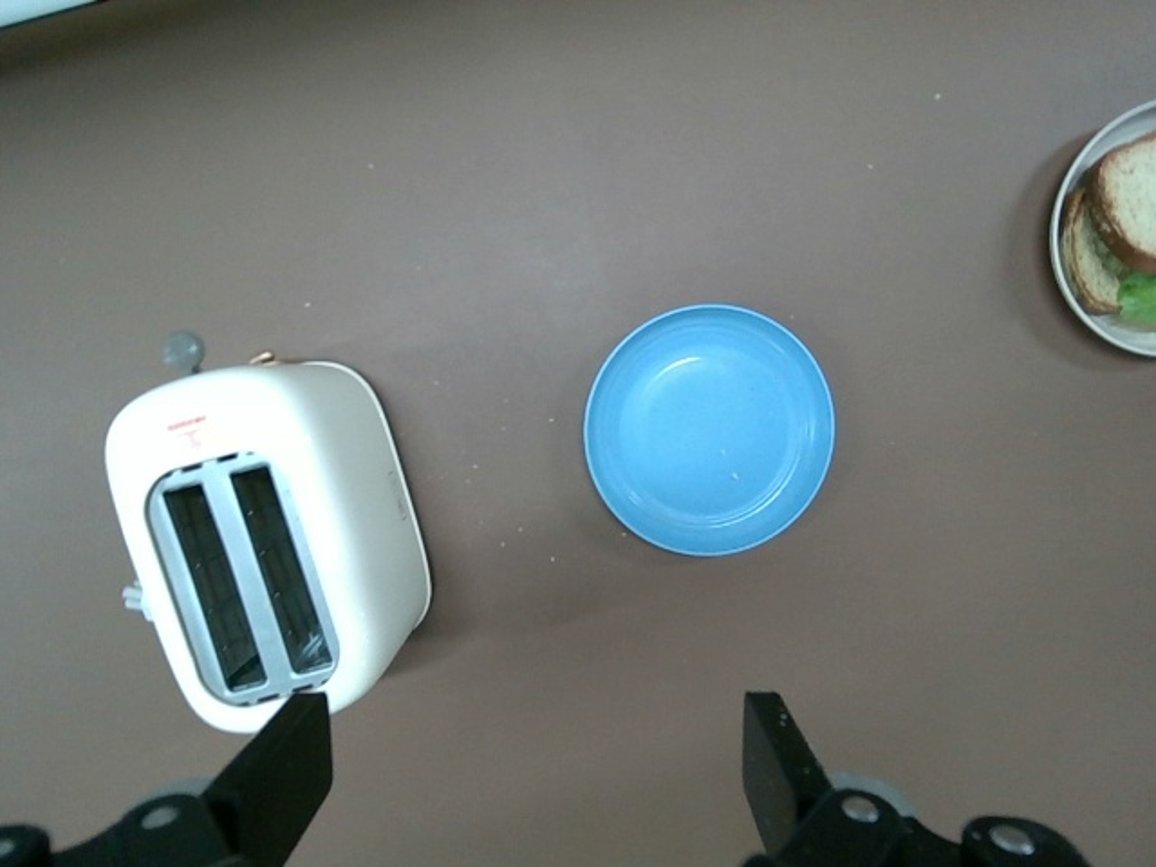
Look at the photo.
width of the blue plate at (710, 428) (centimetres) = 19.9
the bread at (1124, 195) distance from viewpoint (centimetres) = 53.3
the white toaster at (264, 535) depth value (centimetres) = 43.5
